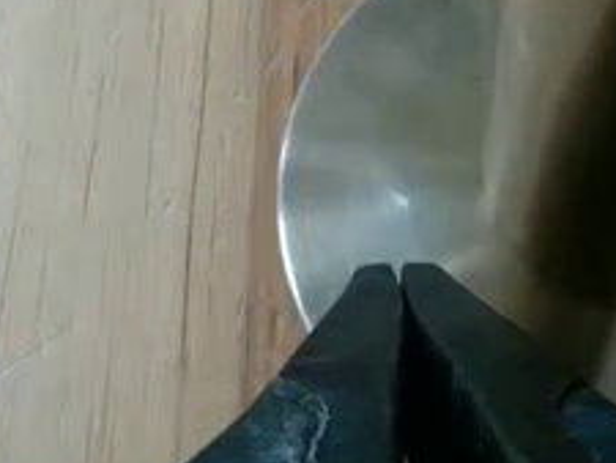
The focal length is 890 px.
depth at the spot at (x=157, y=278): 141 mm
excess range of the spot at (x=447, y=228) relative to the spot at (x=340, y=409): 61 mm
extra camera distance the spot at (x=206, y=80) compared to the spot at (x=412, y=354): 68 mm
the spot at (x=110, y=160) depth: 151 mm
